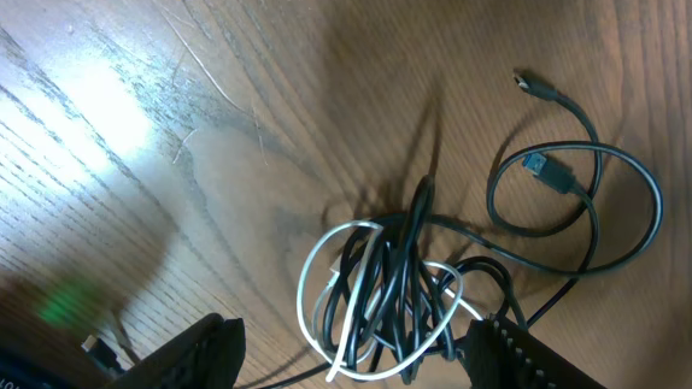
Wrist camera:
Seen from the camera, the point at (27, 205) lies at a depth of 20.4 cm.
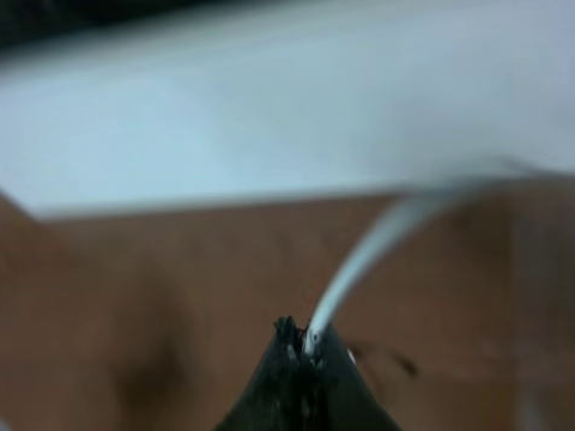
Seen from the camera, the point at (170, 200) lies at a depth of 90.2 cm.
